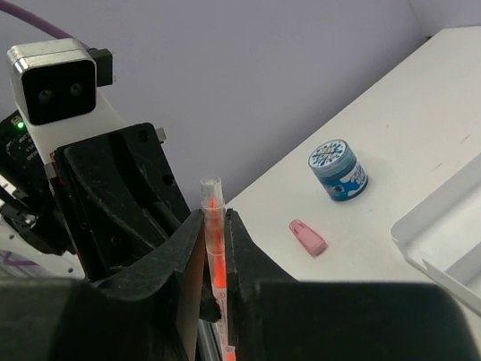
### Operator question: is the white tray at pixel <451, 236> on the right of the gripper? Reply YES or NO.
YES

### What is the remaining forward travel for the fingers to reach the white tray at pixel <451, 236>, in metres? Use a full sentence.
Along the gripper's pointing direction, the white tray at pixel <451, 236> lies ahead of the fingertips by 0.110 metres.

